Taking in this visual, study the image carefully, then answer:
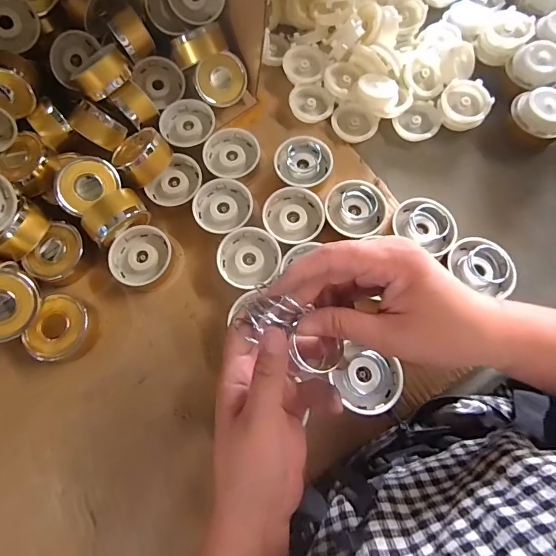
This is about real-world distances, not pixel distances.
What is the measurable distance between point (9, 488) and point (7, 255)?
0.745 ft

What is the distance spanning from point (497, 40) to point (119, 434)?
64.0cm

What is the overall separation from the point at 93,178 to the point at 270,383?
0.295m

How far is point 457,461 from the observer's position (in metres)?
0.314

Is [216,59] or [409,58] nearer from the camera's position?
[216,59]

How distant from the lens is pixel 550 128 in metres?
0.463

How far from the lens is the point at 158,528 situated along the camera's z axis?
394 mm

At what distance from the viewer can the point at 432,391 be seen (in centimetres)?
43.2

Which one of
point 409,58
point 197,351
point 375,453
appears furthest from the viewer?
point 409,58

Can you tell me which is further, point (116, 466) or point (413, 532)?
point (116, 466)

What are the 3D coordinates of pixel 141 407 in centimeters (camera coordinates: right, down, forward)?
(-13.9, 12.6, 41.8)

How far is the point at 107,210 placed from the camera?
41.5cm

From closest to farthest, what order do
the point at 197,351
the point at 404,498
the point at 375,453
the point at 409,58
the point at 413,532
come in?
the point at 413,532, the point at 404,498, the point at 375,453, the point at 197,351, the point at 409,58

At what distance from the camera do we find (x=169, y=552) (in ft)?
1.278

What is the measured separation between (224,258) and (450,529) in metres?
0.293

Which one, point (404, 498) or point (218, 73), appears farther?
point (218, 73)

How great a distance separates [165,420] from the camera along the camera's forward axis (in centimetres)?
41.7

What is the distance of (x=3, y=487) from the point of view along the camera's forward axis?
407mm

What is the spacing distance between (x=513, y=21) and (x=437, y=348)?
0.480 meters

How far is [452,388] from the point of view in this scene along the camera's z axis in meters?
0.431

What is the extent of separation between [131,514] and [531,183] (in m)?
0.564

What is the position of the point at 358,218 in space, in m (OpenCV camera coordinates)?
(0.087, -0.069, 0.439)

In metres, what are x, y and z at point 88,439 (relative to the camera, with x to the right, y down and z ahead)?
(-0.189, 0.155, 0.413)
